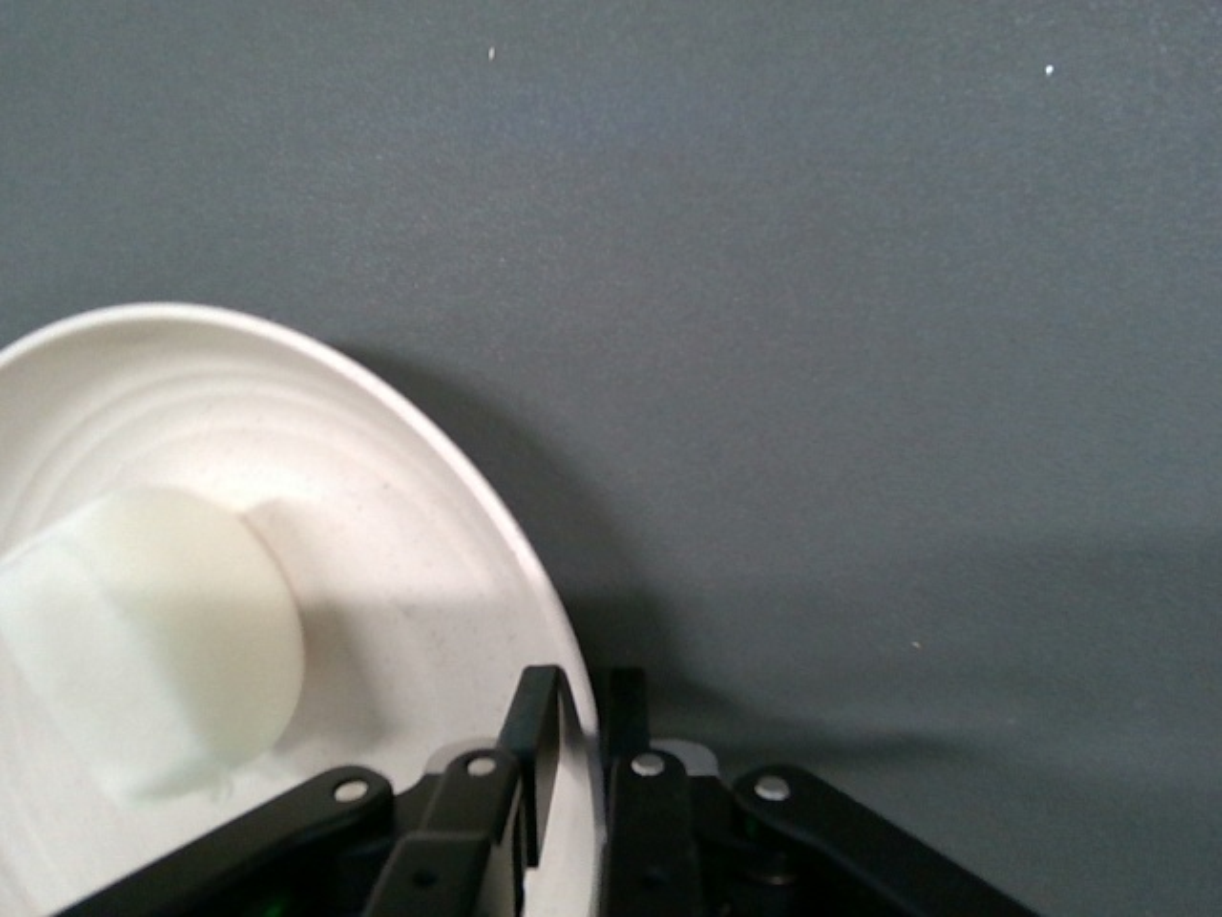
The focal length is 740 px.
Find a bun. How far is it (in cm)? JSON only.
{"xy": [163, 640], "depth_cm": 13.9}
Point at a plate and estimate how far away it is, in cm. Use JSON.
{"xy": [422, 554], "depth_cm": 16.4}
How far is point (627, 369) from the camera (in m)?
0.155
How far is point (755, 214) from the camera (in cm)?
14.6
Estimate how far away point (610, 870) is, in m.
0.087
